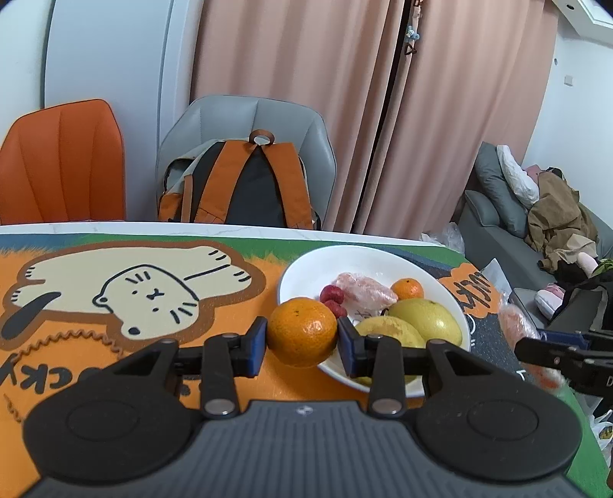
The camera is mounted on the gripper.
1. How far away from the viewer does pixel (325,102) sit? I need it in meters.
Approximately 1.308 m.
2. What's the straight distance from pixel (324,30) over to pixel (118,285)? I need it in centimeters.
Roughly 141.3 cm in a straight line.
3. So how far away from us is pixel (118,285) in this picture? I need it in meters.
Somewhere near 0.276 m.
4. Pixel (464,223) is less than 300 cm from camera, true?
Yes
